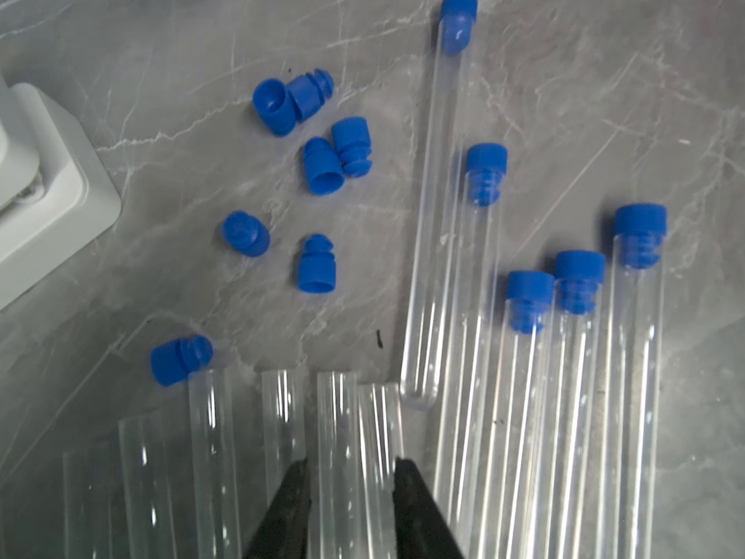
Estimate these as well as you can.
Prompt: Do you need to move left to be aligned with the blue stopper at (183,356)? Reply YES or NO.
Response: YES

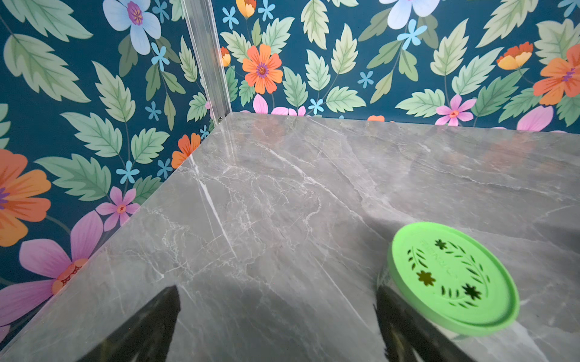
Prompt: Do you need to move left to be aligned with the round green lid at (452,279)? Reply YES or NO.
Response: NO

